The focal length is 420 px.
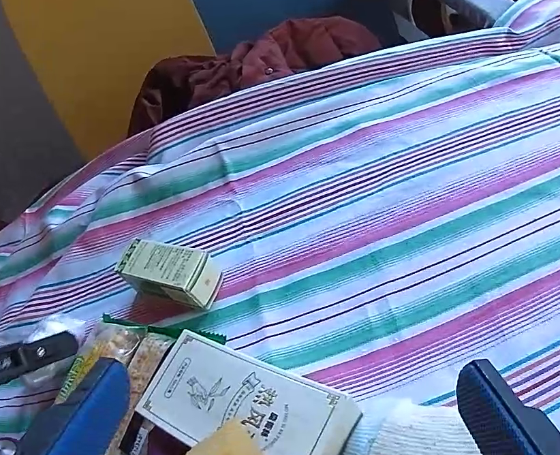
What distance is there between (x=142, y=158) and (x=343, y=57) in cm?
38.5

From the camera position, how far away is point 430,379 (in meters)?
0.20

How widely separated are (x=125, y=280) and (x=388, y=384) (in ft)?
0.72

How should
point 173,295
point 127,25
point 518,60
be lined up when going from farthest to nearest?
point 127,25 → point 518,60 → point 173,295

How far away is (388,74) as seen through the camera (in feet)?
1.24

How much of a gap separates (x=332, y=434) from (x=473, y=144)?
0.777 ft

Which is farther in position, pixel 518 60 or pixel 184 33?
pixel 184 33

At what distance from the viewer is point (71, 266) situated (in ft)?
1.11

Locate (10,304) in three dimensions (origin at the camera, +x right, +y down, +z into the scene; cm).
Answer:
(-26.7, 7.4, 34.8)

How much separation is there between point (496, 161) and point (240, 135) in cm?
21.5

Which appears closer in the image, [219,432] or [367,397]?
[219,432]

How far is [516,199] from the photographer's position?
24.8 cm

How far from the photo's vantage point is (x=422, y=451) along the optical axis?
0.14 meters

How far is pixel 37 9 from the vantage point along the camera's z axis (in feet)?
2.27

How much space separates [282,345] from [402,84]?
26.2cm

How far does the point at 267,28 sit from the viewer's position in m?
0.77

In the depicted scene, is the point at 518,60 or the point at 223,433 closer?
the point at 223,433

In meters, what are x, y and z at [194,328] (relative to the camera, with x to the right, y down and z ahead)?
(-0.057, 0.067, 0.269)

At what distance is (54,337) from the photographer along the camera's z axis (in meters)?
0.25

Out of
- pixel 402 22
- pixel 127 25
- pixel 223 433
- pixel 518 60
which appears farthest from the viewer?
pixel 402 22

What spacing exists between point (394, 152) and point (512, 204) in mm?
101

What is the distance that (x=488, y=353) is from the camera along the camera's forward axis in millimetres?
195

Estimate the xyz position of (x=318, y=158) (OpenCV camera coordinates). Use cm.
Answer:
(3.1, -5.6, 33.4)
